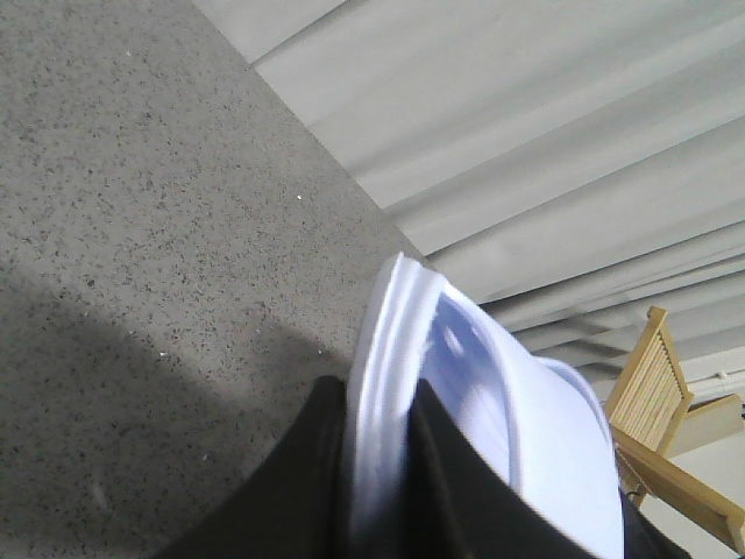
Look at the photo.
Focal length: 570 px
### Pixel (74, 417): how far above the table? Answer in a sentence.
Measured up from the table, pixel (74, 417) is at 0 cm.

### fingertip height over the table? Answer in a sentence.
To bring its tips level with the table, the hand must descend 19 cm.

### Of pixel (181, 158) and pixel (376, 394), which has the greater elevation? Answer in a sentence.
Of pixel (181, 158) and pixel (376, 394), pixel (376, 394) is higher.

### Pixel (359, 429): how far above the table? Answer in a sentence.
Relative to the table, the height of pixel (359, 429) is 20 cm.

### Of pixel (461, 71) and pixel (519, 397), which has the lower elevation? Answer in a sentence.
The one that's lower is pixel (461, 71).

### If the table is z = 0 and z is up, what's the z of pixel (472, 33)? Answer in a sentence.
Relative to the table, the height of pixel (472, 33) is 19 cm.

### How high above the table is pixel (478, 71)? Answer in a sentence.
Pixel (478, 71) is 18 cm above the table.

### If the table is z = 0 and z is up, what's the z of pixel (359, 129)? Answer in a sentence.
Pixel (359, 129) is 4 cm above the table.

